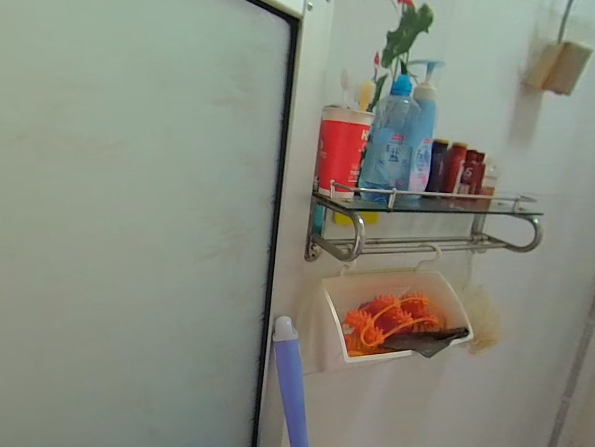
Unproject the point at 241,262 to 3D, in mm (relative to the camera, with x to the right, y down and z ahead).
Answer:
(-79, 55, 478)

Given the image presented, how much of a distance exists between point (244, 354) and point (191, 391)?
0.092m

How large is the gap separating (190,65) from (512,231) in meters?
0.729

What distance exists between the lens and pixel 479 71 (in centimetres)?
91.4

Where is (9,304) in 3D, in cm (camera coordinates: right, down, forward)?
(-27.0, 7.6, 32.0)

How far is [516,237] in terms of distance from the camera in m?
0.754

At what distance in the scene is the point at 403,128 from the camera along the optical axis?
59.2cm

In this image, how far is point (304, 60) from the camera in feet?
1.472

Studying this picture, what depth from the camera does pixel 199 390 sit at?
0.484 metres

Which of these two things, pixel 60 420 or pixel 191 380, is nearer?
pixel 60 420

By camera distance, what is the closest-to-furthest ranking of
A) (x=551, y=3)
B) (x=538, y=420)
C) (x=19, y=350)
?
(x=19, y=350), (x=551, y=3), (x=538, y=420)

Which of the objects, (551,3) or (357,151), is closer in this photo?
(357,151)

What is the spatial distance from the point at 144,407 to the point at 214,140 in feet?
1.113

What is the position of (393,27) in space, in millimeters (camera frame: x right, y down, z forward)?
(164, -334, 581)

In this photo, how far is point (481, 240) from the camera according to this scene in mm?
800

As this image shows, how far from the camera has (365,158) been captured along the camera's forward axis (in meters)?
0.558

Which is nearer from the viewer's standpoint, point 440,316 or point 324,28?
point 324,28

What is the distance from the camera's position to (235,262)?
18.58 inches

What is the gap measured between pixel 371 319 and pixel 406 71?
44.0cm

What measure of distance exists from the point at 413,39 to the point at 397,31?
0.036 metres

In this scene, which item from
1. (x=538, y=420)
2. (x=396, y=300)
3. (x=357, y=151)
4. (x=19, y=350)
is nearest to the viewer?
(x=19, y=350)

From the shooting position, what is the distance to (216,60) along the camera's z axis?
1.253 feet

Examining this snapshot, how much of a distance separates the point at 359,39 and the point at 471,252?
1.721 feet
